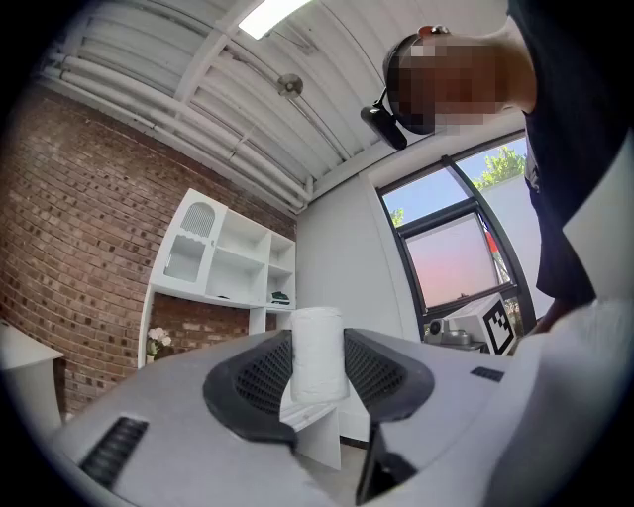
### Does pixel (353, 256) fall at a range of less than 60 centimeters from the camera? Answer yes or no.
no

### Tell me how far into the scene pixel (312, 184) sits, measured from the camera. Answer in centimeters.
198.0 centimeters

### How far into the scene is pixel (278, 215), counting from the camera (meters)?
2.011 meters

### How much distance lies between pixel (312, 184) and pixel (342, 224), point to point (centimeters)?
80.5 centimeters

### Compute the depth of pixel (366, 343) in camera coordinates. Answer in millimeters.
85 millimeters

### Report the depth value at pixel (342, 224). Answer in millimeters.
1628 millimeters

